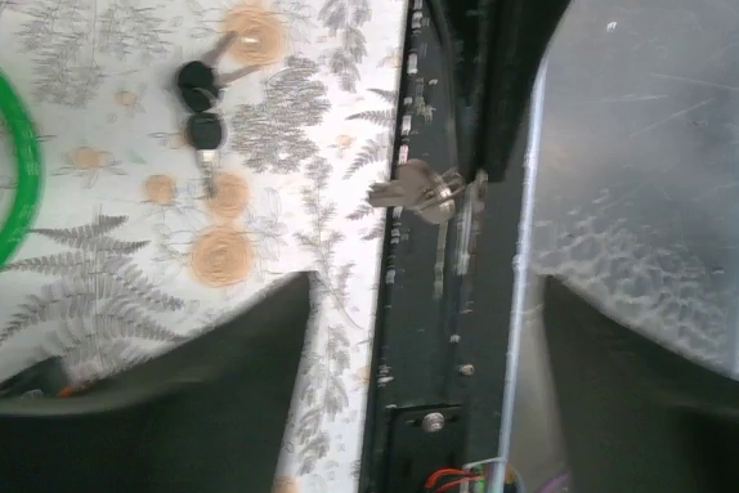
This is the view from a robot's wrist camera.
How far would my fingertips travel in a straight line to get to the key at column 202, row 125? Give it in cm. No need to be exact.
26
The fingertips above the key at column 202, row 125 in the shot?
no
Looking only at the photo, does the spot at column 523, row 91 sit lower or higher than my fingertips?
higher
